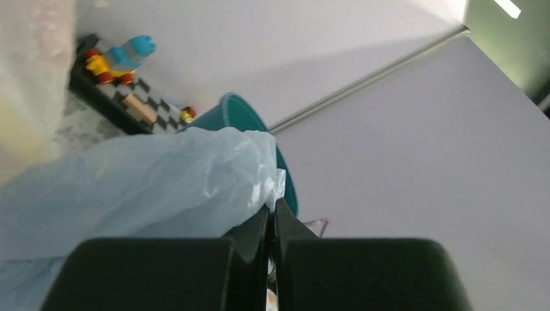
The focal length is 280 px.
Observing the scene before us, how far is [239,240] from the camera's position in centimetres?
8.2

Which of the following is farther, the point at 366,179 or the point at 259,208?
the point at 366,179

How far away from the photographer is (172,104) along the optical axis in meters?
0.848

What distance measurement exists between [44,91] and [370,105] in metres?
0.952

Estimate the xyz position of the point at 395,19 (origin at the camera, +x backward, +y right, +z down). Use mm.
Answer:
(-823, 354, -416)

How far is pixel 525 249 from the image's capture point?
747 mm

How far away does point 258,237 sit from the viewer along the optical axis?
85mm

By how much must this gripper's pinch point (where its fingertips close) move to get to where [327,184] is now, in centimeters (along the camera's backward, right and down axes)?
(-84.5, 18.3, 7.3)

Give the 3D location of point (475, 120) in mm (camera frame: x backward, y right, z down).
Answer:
(-876, 633, -120)

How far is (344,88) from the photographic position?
104.5 cm

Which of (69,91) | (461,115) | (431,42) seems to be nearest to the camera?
(69,91)

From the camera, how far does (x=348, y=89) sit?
3.406 feet

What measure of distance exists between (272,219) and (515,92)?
3.550 feet

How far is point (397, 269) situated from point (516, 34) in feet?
10.098

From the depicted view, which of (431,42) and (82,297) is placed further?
(431,42)

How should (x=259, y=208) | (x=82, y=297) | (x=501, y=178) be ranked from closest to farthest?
(x=82, y=297), (x=259, y=208), (x=501, y=178)

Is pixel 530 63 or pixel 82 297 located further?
pixel 530 63

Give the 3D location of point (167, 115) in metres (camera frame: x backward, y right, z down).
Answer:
(-0.708, -0.279, -0.110)

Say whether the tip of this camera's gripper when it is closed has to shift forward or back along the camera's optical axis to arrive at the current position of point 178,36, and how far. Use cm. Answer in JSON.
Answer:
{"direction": "forward", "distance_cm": 50.9}

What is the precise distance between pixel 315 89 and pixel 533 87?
228.4 centimetres

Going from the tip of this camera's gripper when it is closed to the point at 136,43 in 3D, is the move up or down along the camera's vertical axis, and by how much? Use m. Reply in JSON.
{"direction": "up", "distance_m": 0.242}

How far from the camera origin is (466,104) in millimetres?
899

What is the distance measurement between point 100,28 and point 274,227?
687 millimetres

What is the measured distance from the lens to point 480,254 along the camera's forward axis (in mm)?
777

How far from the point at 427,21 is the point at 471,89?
0.875 ft

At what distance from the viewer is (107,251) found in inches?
1.32

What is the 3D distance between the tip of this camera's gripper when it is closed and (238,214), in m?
0.042
